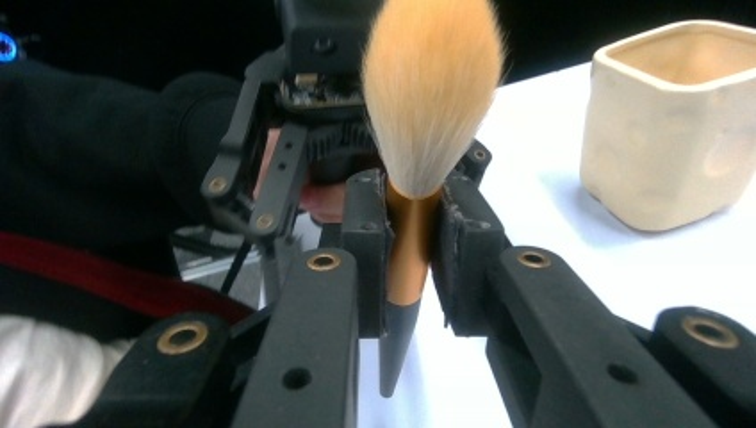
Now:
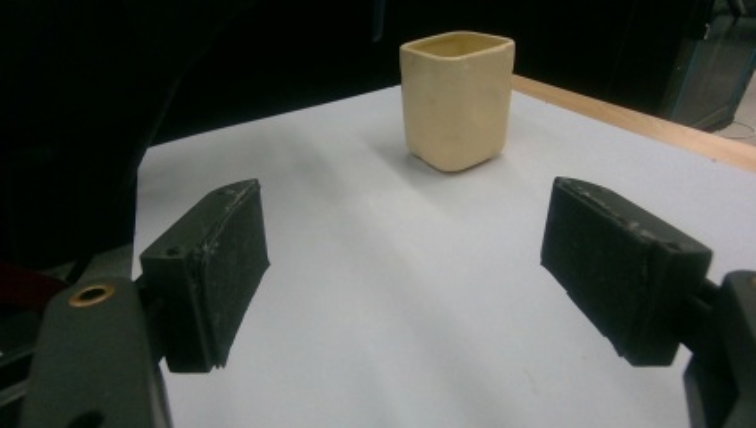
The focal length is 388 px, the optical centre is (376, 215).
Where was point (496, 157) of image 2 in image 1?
[720, 214]
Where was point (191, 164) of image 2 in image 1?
hidden
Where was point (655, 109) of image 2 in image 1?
out of view
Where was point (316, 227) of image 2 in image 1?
hidden
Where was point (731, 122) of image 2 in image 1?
out of view
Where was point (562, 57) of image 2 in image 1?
out of view
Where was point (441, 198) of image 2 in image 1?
[628, 273]
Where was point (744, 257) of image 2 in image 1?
out of view
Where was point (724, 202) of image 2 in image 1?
out of view
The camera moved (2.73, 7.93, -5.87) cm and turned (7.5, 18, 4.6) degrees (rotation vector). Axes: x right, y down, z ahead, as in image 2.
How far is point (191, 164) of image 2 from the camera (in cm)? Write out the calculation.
In image 1: hidden, so can't triangulate
Depth ≈ 46.1 cm
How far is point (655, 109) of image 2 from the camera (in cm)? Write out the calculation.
In image 1: out of view, so can't triangulate
Depth ≈ 135.6 cm
